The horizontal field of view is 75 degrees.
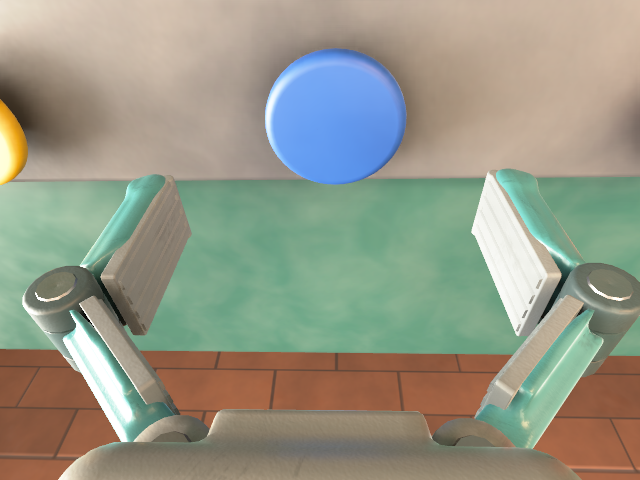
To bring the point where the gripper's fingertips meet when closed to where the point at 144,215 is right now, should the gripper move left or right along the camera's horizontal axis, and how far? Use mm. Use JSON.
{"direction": "left", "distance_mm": 51}

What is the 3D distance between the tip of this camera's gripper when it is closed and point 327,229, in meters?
0.10

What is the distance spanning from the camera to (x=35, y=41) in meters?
0.16

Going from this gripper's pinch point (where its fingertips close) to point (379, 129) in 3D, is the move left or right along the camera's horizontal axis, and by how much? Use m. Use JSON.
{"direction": "right", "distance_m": 0.020}

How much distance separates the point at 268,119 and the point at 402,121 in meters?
0.05

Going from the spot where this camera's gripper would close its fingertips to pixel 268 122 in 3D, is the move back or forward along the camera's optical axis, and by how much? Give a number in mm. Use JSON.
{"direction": "forward", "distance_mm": 26}

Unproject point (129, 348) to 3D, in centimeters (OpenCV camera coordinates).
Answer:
(-3.8, 2.2, 8.2)

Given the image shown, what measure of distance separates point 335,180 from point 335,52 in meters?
0.05

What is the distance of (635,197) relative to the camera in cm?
21.5

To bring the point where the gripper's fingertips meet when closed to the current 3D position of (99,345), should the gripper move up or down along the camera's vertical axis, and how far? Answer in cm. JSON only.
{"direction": "down", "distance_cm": 3.4}

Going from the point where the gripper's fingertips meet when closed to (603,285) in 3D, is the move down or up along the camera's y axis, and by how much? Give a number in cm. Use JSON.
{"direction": "down", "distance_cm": 2.2}

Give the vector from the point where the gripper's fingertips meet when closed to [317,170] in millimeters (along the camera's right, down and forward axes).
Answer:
(-4, -17, 39)

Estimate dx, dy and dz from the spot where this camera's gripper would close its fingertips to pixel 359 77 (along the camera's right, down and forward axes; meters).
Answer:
(0.011, -0.046, 0.012)

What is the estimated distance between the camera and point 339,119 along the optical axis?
0.16m

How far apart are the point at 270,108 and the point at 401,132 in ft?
0.17

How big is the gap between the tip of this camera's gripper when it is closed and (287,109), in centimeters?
4.5

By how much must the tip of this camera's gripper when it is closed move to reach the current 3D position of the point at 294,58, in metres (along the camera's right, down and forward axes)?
(-0.013, -0.060, 0.030)

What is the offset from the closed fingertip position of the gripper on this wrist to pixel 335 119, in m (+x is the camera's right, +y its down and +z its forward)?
(0.003, -0.034, 0.023)

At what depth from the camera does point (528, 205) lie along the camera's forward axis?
110 millimetres

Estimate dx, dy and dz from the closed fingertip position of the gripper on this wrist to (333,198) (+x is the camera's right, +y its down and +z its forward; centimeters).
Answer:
(0.4, -1.0, 8.6)
